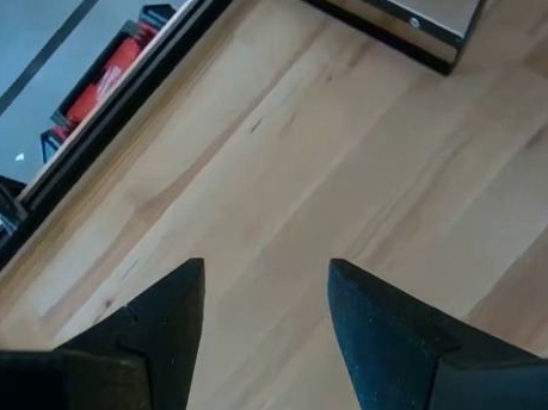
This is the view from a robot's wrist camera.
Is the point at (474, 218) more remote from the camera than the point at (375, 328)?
yes
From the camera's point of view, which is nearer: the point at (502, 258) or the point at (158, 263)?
the point at (502, 258)
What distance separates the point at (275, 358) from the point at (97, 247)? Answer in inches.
roughly 7.4 inches
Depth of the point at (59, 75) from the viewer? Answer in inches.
roughly 62.7 inches
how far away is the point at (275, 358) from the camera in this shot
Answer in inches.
roughly 11.3 inches
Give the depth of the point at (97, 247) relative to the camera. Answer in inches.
roughly 13.4 inches
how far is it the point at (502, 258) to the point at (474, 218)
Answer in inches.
roughly 1.2 inches
